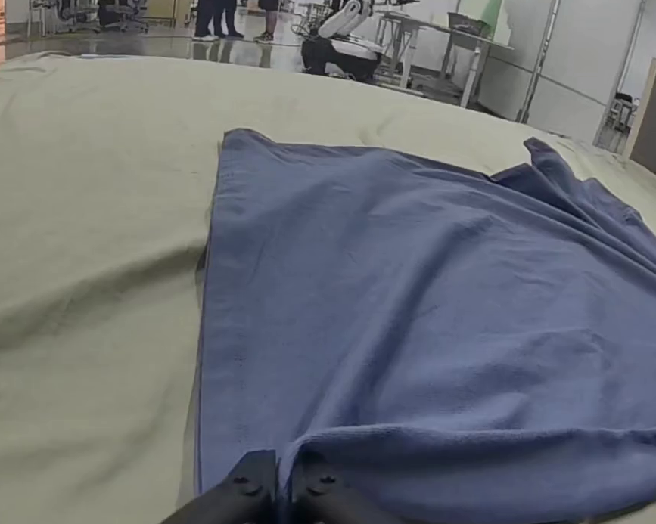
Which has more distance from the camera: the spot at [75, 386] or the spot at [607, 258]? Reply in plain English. It would be the spot at [607, 258].
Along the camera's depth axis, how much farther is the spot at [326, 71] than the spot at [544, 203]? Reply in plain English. The spot at [326, 71] is 327.6 cm farther back.
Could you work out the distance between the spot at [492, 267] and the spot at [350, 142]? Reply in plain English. Straight line: 30.1 cm.
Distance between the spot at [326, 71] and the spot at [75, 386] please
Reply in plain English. Just about 403.1 cm.
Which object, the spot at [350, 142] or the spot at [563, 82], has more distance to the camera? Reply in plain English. The spot at [563, 82] is further away.
